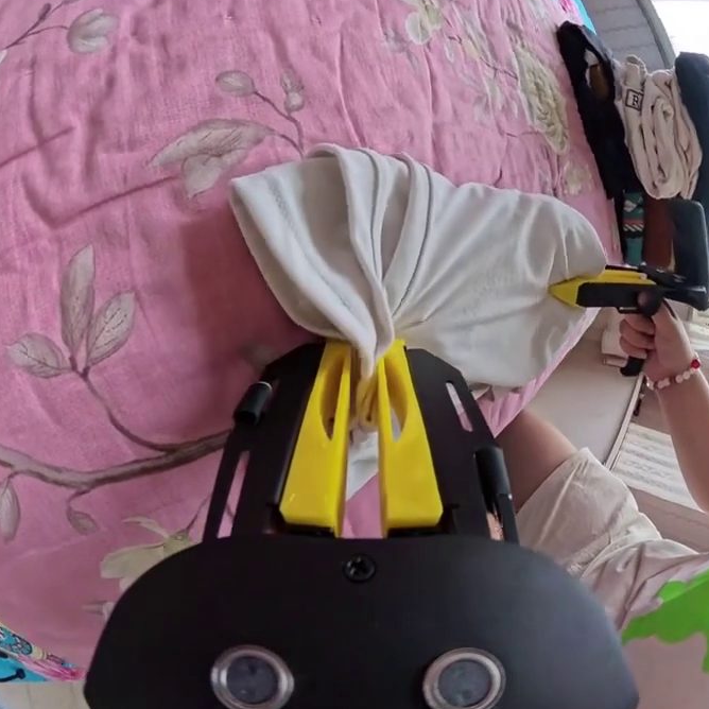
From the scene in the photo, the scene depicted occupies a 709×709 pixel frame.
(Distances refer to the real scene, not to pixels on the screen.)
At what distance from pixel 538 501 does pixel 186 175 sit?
2.136ft

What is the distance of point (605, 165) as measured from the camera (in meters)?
0.491

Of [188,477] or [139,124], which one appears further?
[188,477]

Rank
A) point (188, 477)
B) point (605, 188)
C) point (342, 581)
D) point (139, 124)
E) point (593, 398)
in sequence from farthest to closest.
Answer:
1. point (593, 398)
2. point (605, 188)
3. point (188, 477)
4. point (139, 124)
5. point (342, 581)

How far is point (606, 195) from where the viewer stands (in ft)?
1.842

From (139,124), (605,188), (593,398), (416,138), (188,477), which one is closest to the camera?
(139,124)

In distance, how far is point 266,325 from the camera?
0.175 m

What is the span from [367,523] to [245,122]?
33.6 cm

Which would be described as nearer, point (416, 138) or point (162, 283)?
point (162, 283)

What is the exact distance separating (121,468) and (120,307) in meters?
0.092

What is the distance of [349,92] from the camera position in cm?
16.5

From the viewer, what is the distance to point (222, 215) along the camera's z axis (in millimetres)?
147

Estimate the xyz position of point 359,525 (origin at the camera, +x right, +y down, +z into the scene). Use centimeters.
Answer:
(0.3, 16.4, 26.2)

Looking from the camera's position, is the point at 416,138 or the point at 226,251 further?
the point at 416,138

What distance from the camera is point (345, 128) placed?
171 mm

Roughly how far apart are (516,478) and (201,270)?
2.092 ft

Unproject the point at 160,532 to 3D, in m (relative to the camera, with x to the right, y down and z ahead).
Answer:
(-0.129, 0.119, 0.155)

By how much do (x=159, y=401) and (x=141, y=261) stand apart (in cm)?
7.7

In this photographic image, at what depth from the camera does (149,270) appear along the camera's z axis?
0.134 meters

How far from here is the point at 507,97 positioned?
0.918ft

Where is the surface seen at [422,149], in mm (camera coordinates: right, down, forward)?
(57, -174, 213)

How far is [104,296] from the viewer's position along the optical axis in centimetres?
12.4

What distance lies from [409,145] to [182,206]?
0.179m
